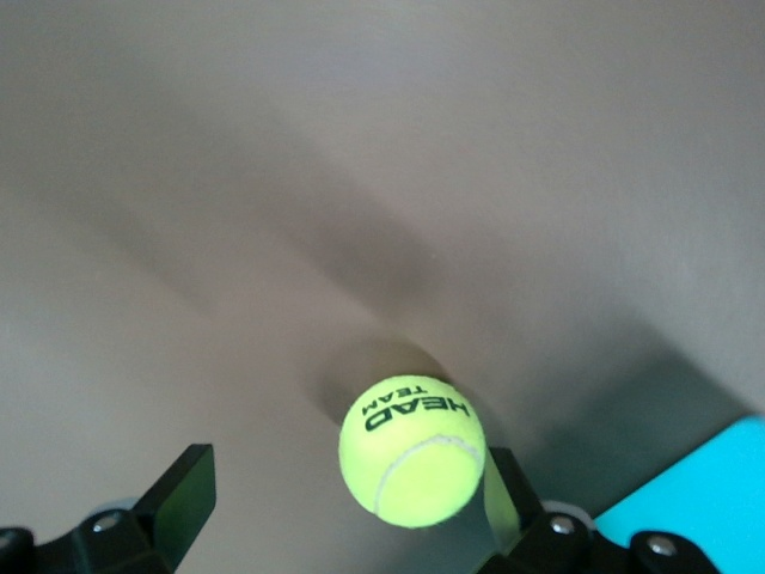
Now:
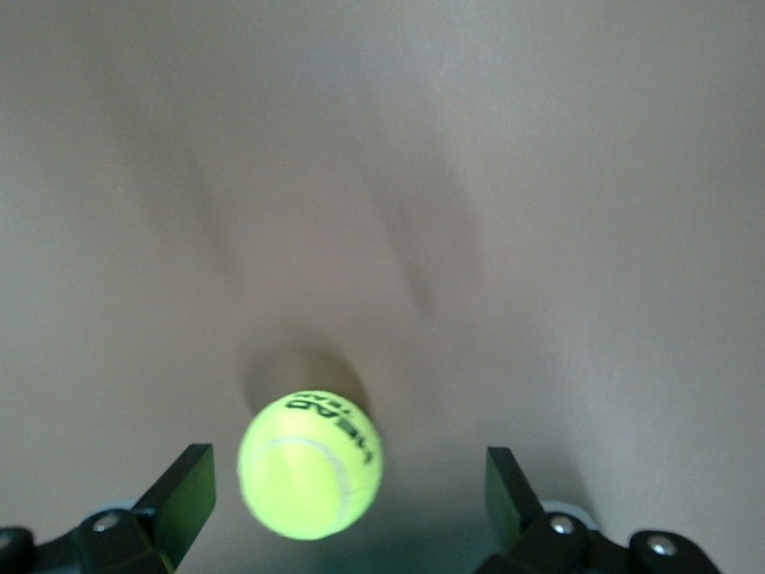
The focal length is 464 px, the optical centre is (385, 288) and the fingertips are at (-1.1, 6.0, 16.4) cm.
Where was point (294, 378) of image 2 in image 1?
[360, 375]
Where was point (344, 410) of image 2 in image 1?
[417, 391]
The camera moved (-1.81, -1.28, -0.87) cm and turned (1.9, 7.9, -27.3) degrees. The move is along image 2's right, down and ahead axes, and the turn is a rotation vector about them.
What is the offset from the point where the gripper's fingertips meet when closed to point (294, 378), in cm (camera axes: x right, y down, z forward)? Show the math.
Same point in image 1: (360, 375)
Lens distortion: small
Corrected for the turn = (360, 375) rotated by (-1.9, -7.9, 27.3) degrees = (255, 356)
Parallax in x = 255 - 294 = -39 px
Pixels from centre = 255 - 385 = -130 px
Depth = (focal length · move right - pixels from centre · move ahead) / parallax = (464 · (-1.81) - (-130) · (-0.87)) / (-39) = (-839.84 - 113.1) / (-39) = -952.94 / (-39) = 24.4 cm
Right of the camera = (x - centre x) · depth / focal length = (294 - 385) · 24.4 / 464 = -4.8 cm
Down from the camera = (y - centre y) · depth / focal length = (378 - 288) · 24.4 / 464 = 4.7 cm
Offset = (right, down, depth) - fingertips = (-4.8, 4.7, 24.4) - (-1.1, 6.0, 16.4) = (-3.7, -1.3, 8.0) cm
Between the fingers? no
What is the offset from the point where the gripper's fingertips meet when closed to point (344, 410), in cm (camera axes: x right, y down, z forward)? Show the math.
Same point in image 1: (417, 391)
Lens distortion: small
Corrected for the turn = (417, 391) rotated by (-1.9, -7.9, 27.3) degrees = (300, 396)
Parallax in x = 300 - 344 = -44 px
Pixels from centre = 300 - 385 = -85 px
Depth = (focal length · move right - pixels from centre · move ahead) / parallax = (464 · (-1.81) - (-85) · (-0.87)) / (-44) = (-839.84 - 73.95) / (-44) = -913.79 / (-44) = 20.8 cm
Right of the camera = (x - centre x) · depth / focal length = (344 - 385) · 20.8 / 464 = -1.8 cm
Down from the camera = (y - centre y) · depth / focal length = (410 - 288) · 20.8 / 464 = 5.5 cm
Offset = (right, down, depth) - fingertips = (-1.8, 5.5, 20.8) - (-1.1, 6.0, 16.4) = (-0.7, -0.5, 4.4) cm
Between the fingers? no
